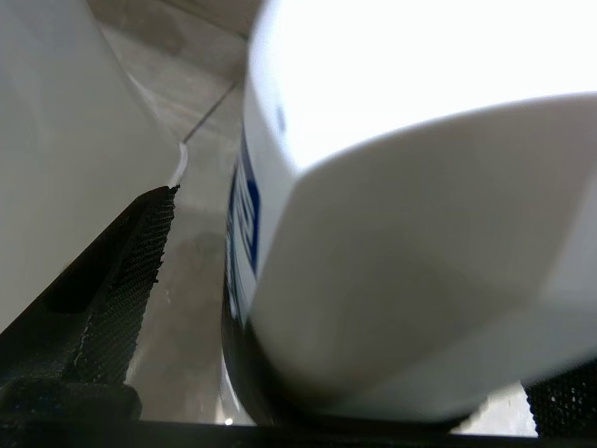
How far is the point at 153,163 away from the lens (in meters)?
0.302

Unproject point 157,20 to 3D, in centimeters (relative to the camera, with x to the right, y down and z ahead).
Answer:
(-15.5, -22.2, 43.0)

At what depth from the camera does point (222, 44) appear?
433mm

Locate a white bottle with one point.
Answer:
(444, 249)

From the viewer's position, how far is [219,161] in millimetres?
354

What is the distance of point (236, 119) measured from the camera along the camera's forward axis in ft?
1.258

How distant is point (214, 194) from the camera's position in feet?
1.102

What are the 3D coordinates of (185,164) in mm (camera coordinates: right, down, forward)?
(-98, -51, 344)

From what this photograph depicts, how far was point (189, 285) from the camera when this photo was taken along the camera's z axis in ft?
0.933

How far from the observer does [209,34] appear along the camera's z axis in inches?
17.17

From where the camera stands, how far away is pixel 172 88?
38.6 centimetres
